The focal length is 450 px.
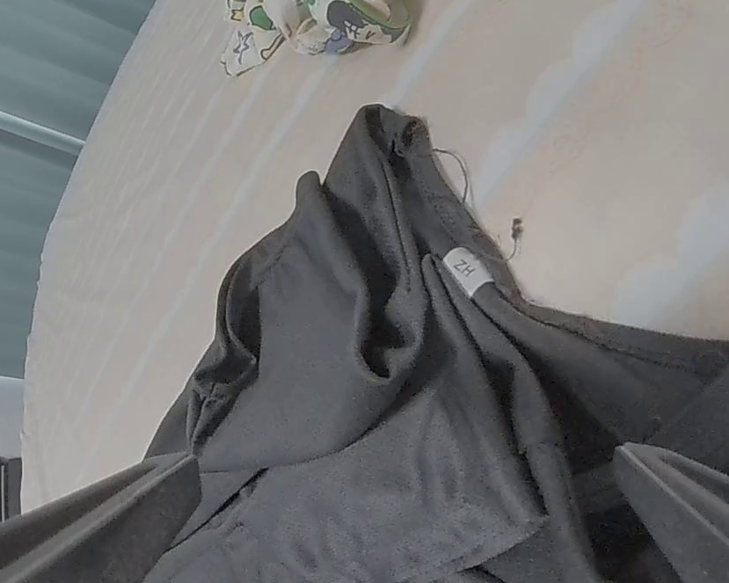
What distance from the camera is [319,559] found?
0.593ft

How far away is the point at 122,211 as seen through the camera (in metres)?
0.576

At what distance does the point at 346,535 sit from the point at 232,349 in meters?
0.107

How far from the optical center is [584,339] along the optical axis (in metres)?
0.126

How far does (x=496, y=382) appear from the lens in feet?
0.460

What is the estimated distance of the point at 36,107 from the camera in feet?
4.293

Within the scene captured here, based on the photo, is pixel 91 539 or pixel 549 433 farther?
pixel 549 433

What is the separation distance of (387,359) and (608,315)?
73 millimetres

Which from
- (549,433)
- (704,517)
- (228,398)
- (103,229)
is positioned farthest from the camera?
(103,229)

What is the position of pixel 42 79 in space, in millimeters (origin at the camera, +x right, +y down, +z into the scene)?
(-1103, -675, 1250)

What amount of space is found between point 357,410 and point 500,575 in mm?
75

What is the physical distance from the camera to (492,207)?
0.539ft

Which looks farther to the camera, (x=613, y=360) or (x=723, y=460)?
(x=613, y=360)

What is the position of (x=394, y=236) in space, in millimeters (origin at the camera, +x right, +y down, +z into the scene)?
(12, -21, 173)

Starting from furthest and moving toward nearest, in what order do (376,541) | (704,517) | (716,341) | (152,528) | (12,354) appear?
(12,354) → (376,541) → (716,341) → (152,528) → (704,517)

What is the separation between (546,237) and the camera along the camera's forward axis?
0.482ft

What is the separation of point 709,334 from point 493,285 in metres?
0.068

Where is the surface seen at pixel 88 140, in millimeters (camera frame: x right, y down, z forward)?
(-775, -397, 1113)

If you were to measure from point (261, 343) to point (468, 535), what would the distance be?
0.466 ft

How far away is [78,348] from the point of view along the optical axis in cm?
62.5

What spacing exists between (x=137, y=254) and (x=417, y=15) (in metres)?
0.399

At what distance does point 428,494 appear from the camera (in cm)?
14.8

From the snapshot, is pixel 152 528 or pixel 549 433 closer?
pixel 152 528
